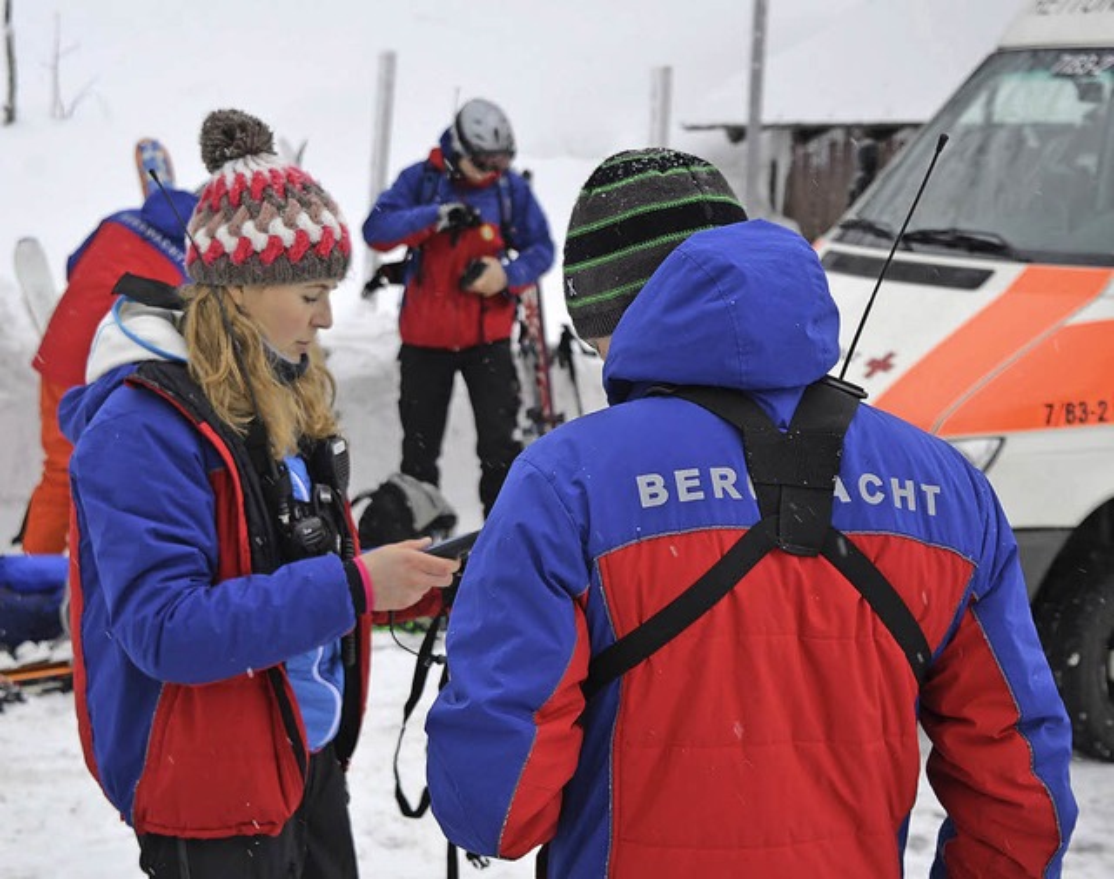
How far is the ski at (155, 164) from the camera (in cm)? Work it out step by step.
Opposite edges: (142, 138), (155, 191)
True span ≈ 23.7 cm
Apparent span = √((155 - 142)² + (191 - 138)²) = 55 px
Focal length ≈ 1460 px
Distance from the camera = focal length × true span / apparent span = 1460 × 23.7 / 55 = 629.1 cm
